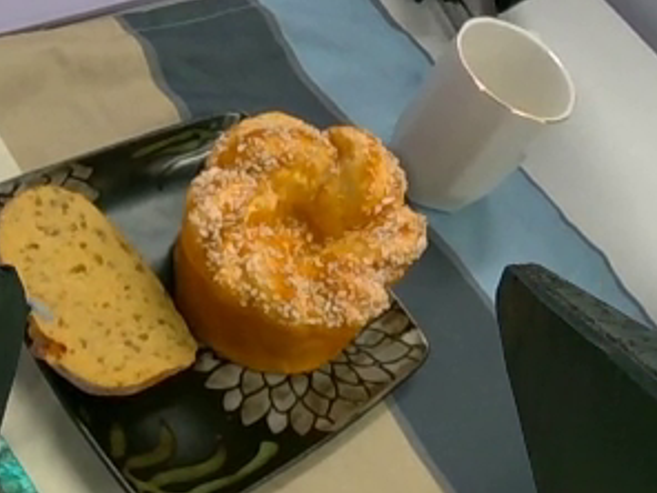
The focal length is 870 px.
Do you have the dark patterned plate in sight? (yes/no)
yes
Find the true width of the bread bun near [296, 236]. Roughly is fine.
Maybe 11 cm.
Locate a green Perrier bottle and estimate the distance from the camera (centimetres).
The camera can't see the green Perrier bottle from here.
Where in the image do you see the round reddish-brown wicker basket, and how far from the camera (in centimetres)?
I don't see the round reddish-brown wicker basket anywhere in the frame.
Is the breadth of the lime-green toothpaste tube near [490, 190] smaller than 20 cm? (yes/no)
This photo doesn't show any lime-green toothpaste tube.
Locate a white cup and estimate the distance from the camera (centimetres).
[482, 112], 50 cm
